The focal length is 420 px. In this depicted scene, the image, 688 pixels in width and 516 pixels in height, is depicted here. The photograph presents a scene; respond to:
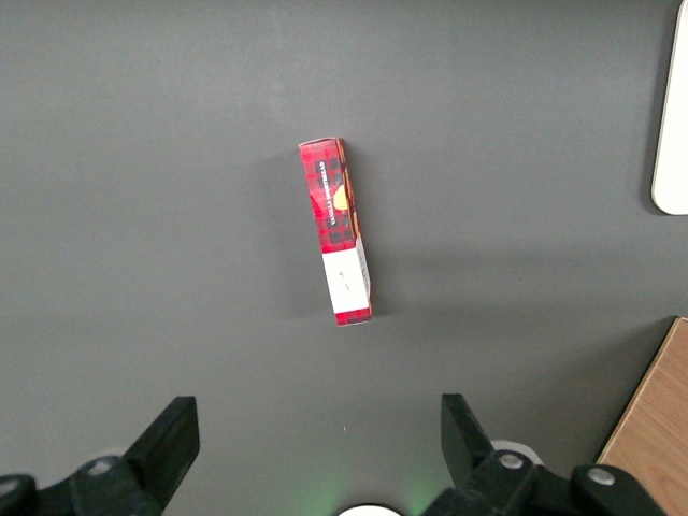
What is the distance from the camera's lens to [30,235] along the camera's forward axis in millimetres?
591

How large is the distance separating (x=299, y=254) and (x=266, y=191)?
0.314 ft

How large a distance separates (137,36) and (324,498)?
733 mm

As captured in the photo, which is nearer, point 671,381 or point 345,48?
point 345,48

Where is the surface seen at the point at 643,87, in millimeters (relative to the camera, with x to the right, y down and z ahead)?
(358, -213, 501)

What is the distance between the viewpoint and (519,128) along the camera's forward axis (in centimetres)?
52.0

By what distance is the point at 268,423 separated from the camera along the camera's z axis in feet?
2.16

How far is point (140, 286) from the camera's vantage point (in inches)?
23.80

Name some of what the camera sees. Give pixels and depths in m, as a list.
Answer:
- red cookie box [338,231]: 0.468 m

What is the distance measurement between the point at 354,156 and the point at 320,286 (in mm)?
185

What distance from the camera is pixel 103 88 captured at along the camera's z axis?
1.741 feet

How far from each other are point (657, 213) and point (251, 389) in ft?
2.04

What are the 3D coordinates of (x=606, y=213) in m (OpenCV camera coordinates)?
(0.341, -0.066, 0.544)

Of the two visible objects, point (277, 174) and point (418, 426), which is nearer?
point (277, 174)

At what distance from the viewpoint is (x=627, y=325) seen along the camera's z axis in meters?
0.58

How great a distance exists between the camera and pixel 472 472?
10.9 centimetres

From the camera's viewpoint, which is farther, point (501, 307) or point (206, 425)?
point (206, 425)

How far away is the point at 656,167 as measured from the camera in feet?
1.72
